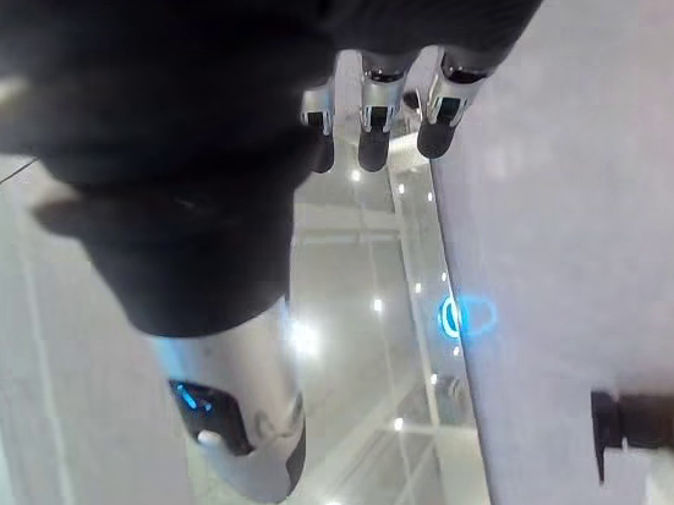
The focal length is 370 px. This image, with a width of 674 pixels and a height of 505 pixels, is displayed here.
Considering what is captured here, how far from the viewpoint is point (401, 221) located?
0.533 metres

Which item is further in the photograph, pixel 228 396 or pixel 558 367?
pixel 558 367

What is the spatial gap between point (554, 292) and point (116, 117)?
0.478 m

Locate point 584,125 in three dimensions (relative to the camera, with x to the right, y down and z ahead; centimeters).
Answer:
(26.8, -13.8, 41.2)

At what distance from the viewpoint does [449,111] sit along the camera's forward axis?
0.463 ft

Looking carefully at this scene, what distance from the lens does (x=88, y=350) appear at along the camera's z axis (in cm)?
31.4

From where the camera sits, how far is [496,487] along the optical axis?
1.541 ft

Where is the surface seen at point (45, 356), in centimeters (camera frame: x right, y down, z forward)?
(-24.7, 8.8, 29.7)

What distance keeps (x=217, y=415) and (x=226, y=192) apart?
0.045 metres

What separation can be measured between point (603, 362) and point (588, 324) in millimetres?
42

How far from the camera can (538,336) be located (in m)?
0.441

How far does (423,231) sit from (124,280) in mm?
480

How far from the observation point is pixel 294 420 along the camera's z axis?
0.082m

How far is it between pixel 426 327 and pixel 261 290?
48.0 centimetres

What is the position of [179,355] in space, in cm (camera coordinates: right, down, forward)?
(-2.9, 1.9, 6.6)

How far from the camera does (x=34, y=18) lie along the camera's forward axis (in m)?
0.039

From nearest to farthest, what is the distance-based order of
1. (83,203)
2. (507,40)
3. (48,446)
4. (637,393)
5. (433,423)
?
1. (83,203)
2. (507,40)
3. (48,446)
4. (637,393)
5. (433,423)

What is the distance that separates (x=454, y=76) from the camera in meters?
0.120

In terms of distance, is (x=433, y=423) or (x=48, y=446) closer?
(x=48, y=446)

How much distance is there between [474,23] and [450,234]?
441mm

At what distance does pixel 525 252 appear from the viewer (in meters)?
0.446

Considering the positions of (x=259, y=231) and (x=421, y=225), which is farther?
(x=421, y=225)

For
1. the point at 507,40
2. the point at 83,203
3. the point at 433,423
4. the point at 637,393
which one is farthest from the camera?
the point at 433,423
